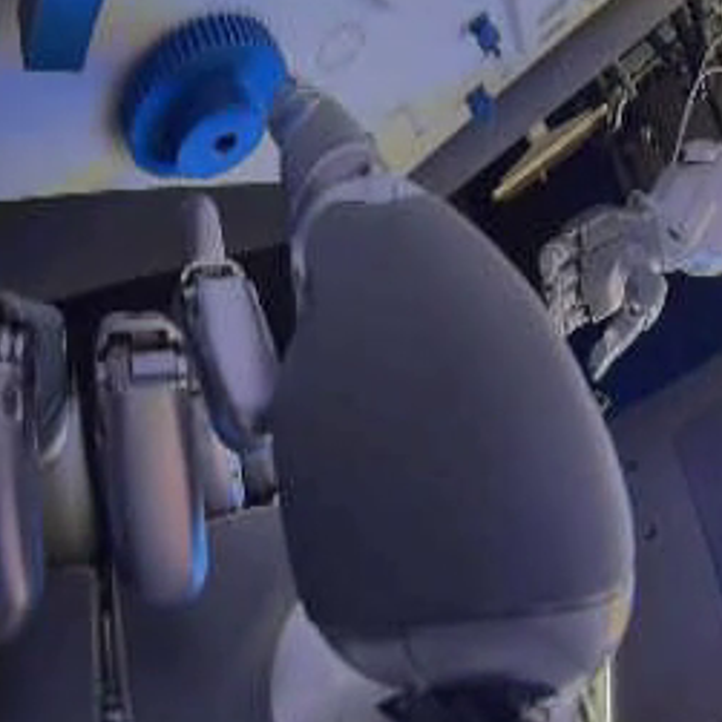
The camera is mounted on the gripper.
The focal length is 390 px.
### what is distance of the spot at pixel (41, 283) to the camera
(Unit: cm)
about 16 cm

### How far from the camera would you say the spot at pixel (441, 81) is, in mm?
about 230 mm

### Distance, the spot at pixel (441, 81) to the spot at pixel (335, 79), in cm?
about 11 cm

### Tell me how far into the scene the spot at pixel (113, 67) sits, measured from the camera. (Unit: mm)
about 82 mm

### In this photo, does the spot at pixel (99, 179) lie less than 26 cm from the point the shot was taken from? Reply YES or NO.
YES

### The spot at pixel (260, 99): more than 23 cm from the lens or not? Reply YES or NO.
NO

